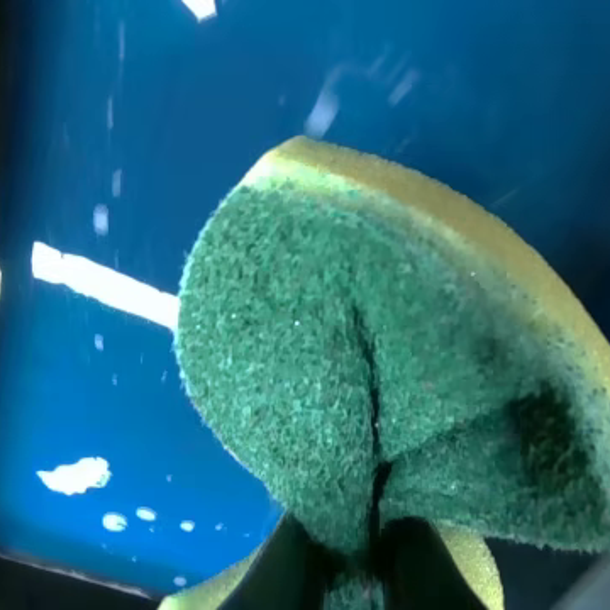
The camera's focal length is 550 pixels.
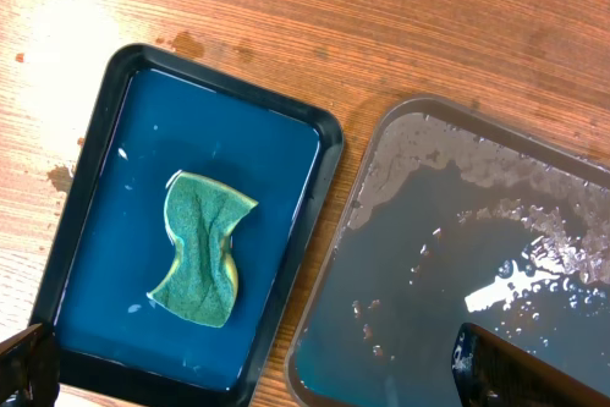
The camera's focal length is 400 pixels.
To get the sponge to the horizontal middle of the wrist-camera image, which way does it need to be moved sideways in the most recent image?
Right
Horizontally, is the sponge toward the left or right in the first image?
Right
